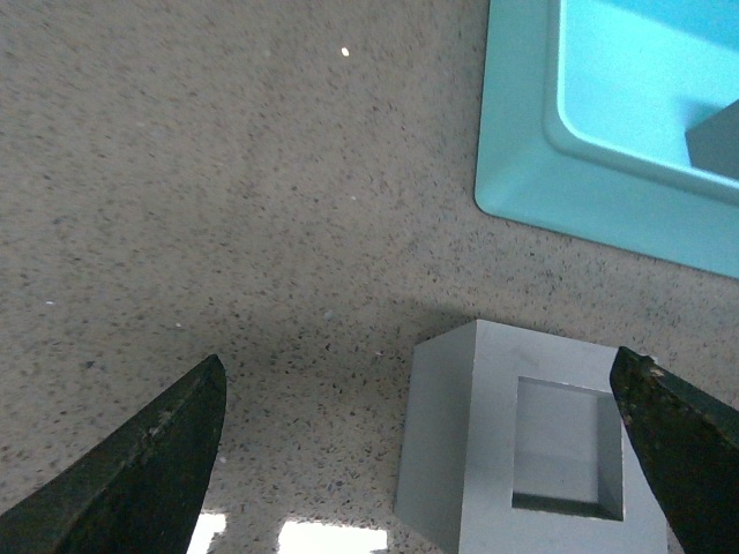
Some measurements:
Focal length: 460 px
### So if I just push forward from here, do I pass within 5 centimetres of the square-recess cube located at (543, 456)?
nope

### If the end effector travels 3 centimetres straight along where it's pointed, does it stop short of the square-recess cube located at (543, 456)?
yep

